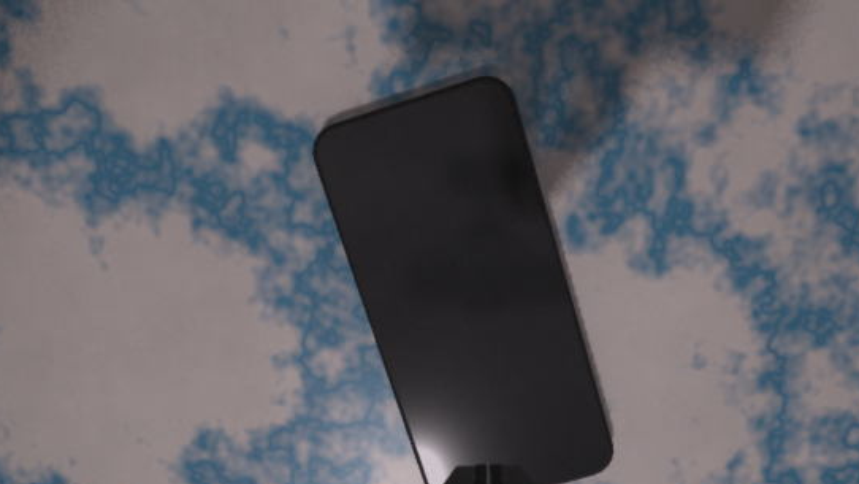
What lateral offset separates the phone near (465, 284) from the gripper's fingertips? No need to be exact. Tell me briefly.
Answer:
7 millimeters to the left or so.
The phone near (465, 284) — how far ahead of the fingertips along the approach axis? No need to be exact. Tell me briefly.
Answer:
Looks like 81 millimeters.
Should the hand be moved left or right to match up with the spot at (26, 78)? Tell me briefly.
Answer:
Left, no doubt.
